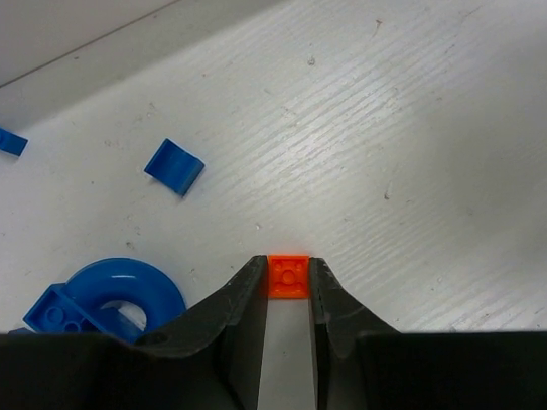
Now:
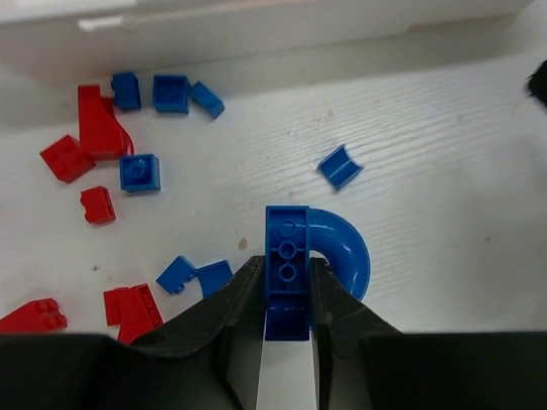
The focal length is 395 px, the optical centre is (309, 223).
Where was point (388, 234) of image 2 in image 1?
[259, 230]
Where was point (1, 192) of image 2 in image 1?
out of view
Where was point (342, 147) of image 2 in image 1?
[167, 142]
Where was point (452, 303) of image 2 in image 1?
[363, 292]
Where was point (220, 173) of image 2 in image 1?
[41, 217]
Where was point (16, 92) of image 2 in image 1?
out of view
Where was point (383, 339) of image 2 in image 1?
on the gripper
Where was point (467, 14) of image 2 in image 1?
out of view
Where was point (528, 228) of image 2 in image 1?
[436, 169]
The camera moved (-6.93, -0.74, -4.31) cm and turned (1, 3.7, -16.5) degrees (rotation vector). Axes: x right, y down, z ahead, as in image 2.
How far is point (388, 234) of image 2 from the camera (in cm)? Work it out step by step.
In image 1: (259, 230)
Lens distortion: small
Without the rotation = (259, 230) rotated by (-1, -3.7, 16.5) degrees = (232, 219)
Parallax in x = 232 - 388 = -156 px
Pixels from centre = 232 - 309 = -77 px
Depth = (focal length * move right - pixels from centre * move ahead) / parallax = (395 * (-6.93) - (-77) * (-4.31)) / (-156) = (-2737.35 - 331.87) / (-156) = -3069.22 / (-156) = 19.7 cm
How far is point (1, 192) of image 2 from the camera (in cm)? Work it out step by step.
In image 1: out of view, so can't triangulate
Depth by eye ≈ 18.6 cm
